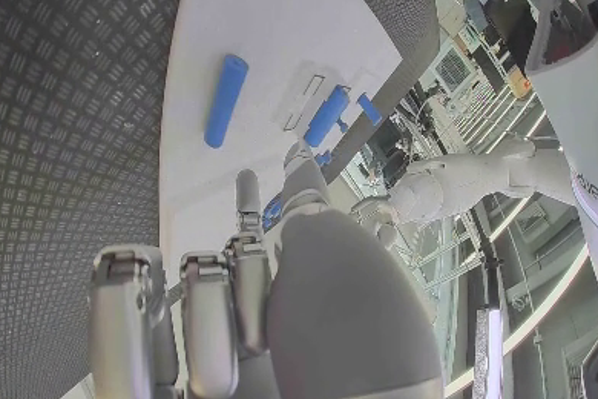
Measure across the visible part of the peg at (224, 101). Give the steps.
Real size ≈ 4.9 cm
Opposite edges: (213, 146), (237, 57)
Apparent size = sqrt((237 - 213)^2 + (146 - 57)^2) = 92 px
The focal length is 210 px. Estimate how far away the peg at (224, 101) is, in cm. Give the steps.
Depth = focal length * real size / apparent size = 210 * 4.9 / 92 = 11.2 cm
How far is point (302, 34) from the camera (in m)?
0.123
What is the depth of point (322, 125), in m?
0.207
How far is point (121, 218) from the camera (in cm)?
12.9
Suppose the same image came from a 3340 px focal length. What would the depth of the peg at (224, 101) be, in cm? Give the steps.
Depth = focal length * real size / apparent size = 3340 * 4.9 / 92 = 177.9 cm
